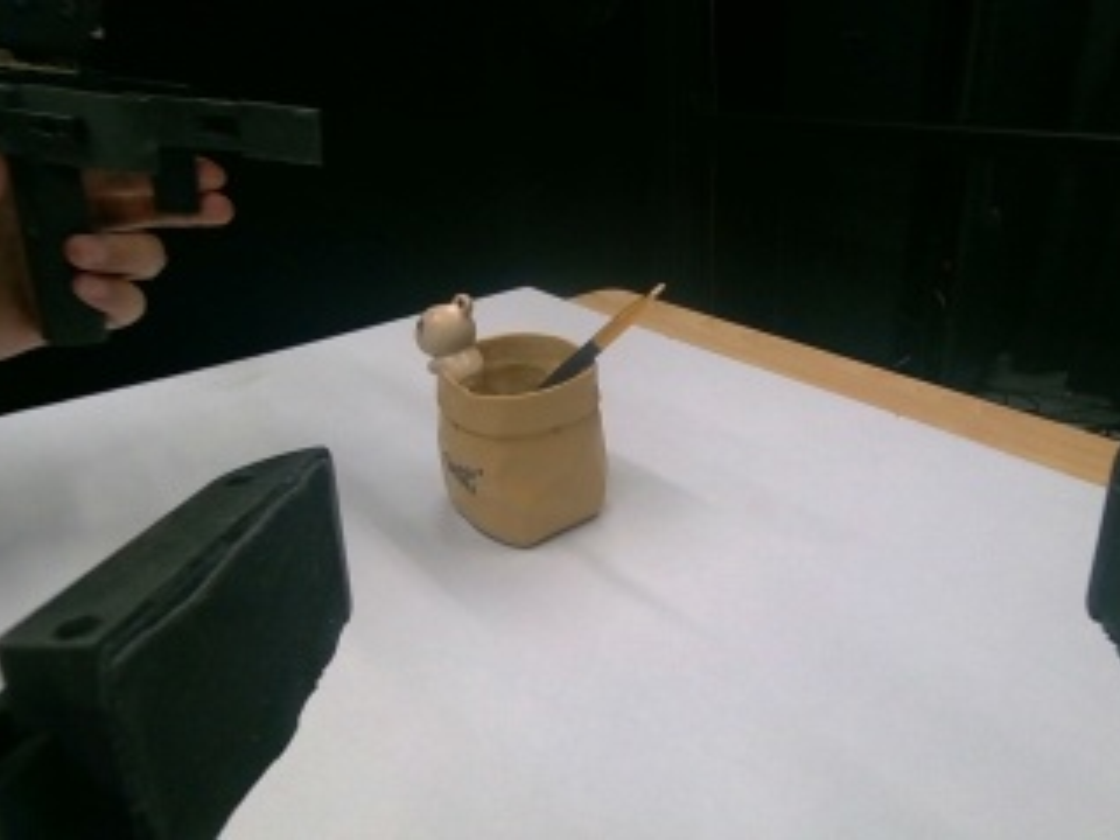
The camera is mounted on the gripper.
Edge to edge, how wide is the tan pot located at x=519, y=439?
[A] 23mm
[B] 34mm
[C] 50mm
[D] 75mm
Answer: D
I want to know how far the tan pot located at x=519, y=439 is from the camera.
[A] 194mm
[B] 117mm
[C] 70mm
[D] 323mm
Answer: D
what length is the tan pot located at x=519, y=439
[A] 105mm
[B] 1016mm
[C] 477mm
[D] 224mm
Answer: A
